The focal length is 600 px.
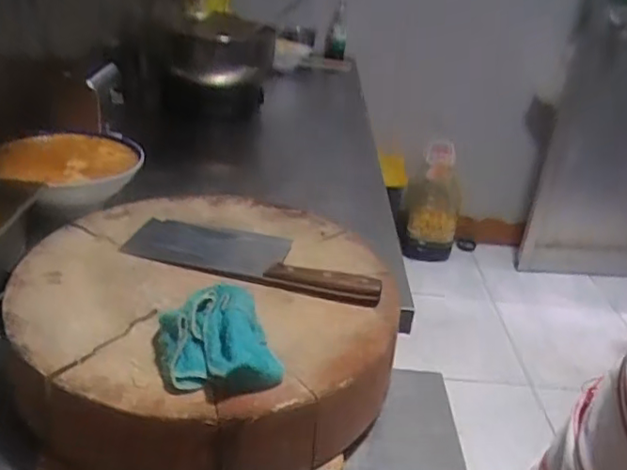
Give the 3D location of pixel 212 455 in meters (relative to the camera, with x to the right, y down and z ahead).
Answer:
(-0.085, 0.186, 0.510)

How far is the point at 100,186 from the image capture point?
89.5 centimetres

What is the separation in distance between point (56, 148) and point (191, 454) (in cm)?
67.0

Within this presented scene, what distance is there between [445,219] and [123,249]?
189.3 cm

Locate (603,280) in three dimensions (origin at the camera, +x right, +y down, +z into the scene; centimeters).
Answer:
(114.2, 18.0, 238.0)

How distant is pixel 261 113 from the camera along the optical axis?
1603 millimetres

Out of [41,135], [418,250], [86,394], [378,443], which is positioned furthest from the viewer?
[418,250]

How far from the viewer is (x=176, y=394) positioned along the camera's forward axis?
507 millimetres

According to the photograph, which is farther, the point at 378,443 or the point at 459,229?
the point at 459,229

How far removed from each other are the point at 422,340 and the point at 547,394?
488 mm

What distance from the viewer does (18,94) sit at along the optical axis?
0.99 metres

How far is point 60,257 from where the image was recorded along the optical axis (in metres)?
0.67

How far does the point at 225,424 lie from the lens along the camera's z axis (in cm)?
49.5

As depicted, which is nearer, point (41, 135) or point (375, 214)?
point (41, 135)

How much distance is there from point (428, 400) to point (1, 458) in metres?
0.44

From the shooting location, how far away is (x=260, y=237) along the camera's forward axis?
74.9 centimetres

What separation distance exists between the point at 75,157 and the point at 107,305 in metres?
0.47

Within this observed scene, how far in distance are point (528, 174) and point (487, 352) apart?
103.6 cm

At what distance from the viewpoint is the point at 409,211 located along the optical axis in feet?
7.90

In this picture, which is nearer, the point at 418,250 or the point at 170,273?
the point at 170,273

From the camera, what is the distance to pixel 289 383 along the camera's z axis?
53.3 cm

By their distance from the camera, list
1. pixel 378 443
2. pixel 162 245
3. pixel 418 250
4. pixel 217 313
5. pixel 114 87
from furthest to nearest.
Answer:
pixel 418 250 > pixel 114 87 > pixel 162 245 > pixel 378 443 > pixel 217 313

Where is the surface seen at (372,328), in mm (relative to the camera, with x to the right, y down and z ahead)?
(59, 94, 606)
